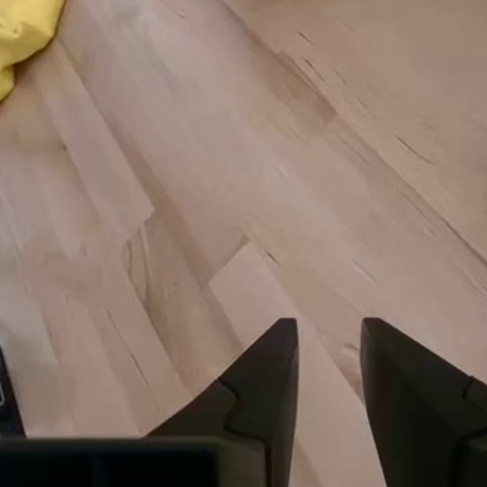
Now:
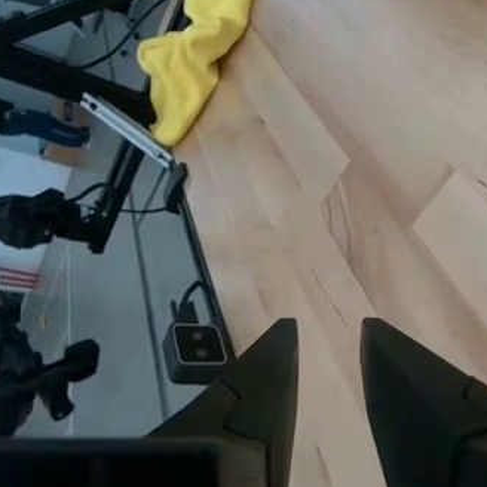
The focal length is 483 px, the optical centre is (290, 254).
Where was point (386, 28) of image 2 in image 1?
[199, 91]
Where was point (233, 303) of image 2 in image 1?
[16, 336]
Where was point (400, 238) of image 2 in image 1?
[197, 293]
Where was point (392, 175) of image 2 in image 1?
[194, 233]
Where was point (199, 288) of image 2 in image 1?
out of view
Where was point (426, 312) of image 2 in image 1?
[216, 365]
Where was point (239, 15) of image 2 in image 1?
[45, 24]
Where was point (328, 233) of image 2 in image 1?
[128, 278]
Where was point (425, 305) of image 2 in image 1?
[215, 358]
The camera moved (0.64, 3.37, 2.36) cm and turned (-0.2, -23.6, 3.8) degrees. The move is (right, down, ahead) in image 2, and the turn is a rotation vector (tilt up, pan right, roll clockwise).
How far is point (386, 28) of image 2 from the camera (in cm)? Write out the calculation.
In image 1: (199, 91)
Lens distortion: small
With the camera's turn undone = (199, 91) rotated by (0.2, 23.6, -3.8) degrees = (390, 88)
Parallax in y = 88 - 28 = 60 px
Pixels from centre = 88 - 254 = -166 px
Depth = (focal length * move down - pixels from centre * move ahead) / parallax = (483 * 3.37 - (-166) * 2.36) / 60 = (1627.71 - (-391.76)) / 60 = 2019.47 / 60 = 33.7 cm
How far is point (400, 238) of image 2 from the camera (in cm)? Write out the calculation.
In image 1: (197, 293)
Lens distortion: small
With the camera's turn undone = (197, 293) rotated by (0.2, 23.6, -3.8) degrees = (402, 291)
Parallax in y = 291 - 238 = 53 px
Pixels from centre = 291 - 254 = 37 px
Depth = (focal length * move down - pixels from centre * move ahead) / parallax = (483 * 3.37 - 37 * 2.36) / 53 = (1627.71 - 87.32) / 53 = 1540.39 / 53 = 29.1 cm
